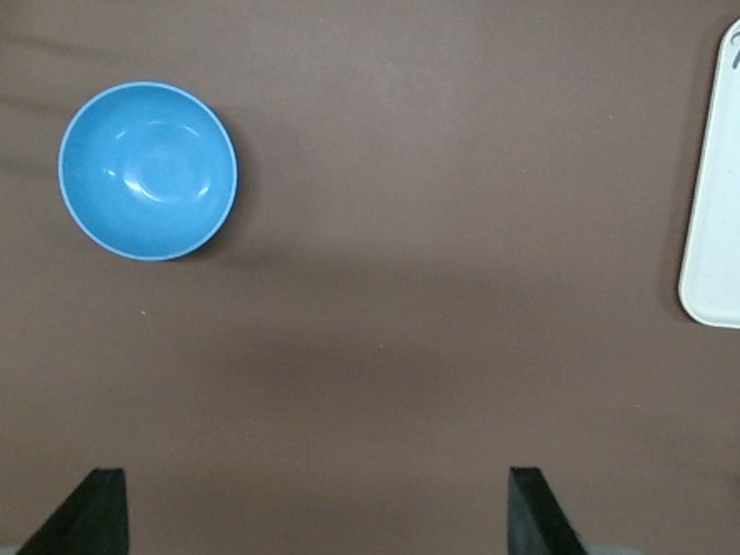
For the blue bowl, the width is 0.134m.
Measured from the camera, the blue bowl is 0.524m away.
